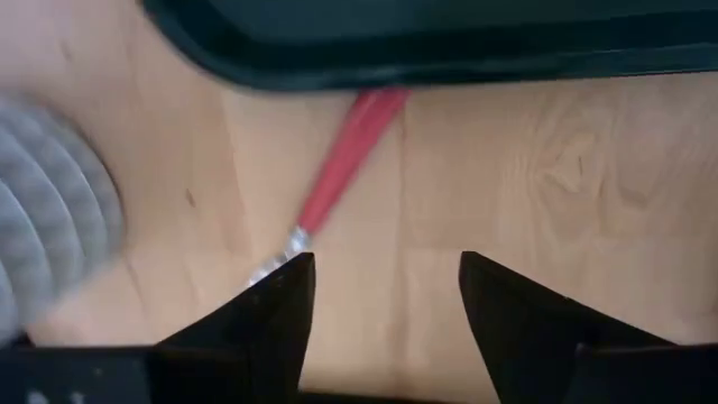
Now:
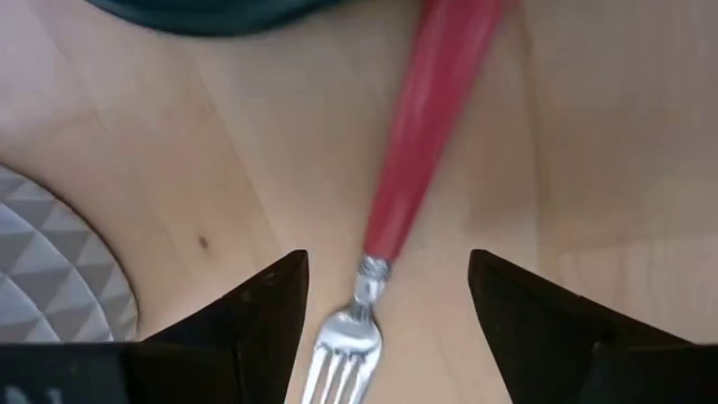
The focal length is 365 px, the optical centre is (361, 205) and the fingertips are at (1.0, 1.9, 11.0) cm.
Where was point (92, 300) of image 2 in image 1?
[100, 220]
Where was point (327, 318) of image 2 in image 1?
[262, 261]
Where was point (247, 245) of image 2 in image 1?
[220, 206]
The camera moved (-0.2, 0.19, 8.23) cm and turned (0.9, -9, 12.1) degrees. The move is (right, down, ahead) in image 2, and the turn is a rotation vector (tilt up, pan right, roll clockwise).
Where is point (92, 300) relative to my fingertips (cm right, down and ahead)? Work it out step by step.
Same point in image 1: (100, 220)
Lens distortion: small
Corrected for the turn = (100, 220) rotated by (-0.9, 9, -12.1) degrees = (186, 268)
Shift in x = 186 - 92 = 94 px
Pixels from centre = 186 - 361 = -175 px
Depth = (focal length * move right - pixels from centre * move ahead) / shift = (365 * (-0.2) - (-175) * 8.23) / 94 = (-73 - (-1440.25)) / 94 = 1367.25 / 94 = 14.5 cm
Right of the camera = (x - centre x) * depth / focal length = (92 - 361) * 14.5 / 365 = -10.7 cm
Down from the camera = (y - centre y) * depth / focal length = (300 - 205) * 14.5 / 365 = 3.8 cm
From the fingertips = (right, down, depth) - fingertips = (-10.7, 3.8, 14.5) - (1.0, 1.9, 11.0) = (-11.7, 1.9, 3.5) cm
Is that point where the fingertips would close? no
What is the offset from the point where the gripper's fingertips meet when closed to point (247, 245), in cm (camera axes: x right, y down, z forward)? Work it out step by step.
Same point in image 1: (220, 206)
Lens distortion: small
Corrected for the turn = (220, 206) rotated by (-0.9, 9, -12.1) degrees = (286, 234)
Shift in x = 286 - 247 = 39 px
Pixels from centre = 286 - 361 = -75 px
Depth = (focal length * move right - pixels from centre * move ahead) / shift = (365 * (-0.2) - (-75) * 8.23) / 39 = (-73 - (-617.25)) / 39 = 544.25 / 39 = 14.0 cm
Right of the camera = (x - centre x) * depth / focal length = (247 - 361) * 14.0 / 365 = -4.4 cm
Down from the camera = (y - centre y) * depth / focal length = (245 - 205) * 14.0 / 365 = 1.5 cm
From the fingertips = (right, down, depth) - fingertips = (-4.4, 1.5, 14.0) - (1.0, 1.9, 11.0) = (-5.4, -0.4, 3.0) cm
Is that point where the fingertips would close? no
